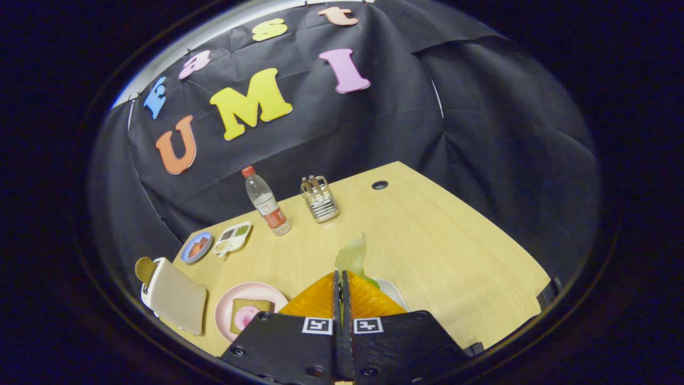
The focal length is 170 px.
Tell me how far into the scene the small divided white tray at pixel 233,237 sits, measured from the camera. ~48.6 cm.
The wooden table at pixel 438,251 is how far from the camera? ~26.7 cm.
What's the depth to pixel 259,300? ~24.1 cm.
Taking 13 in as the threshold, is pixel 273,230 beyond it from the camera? Yes.
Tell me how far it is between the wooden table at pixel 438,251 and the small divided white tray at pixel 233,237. ~60.4 cm.
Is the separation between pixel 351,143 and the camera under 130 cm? Yes.
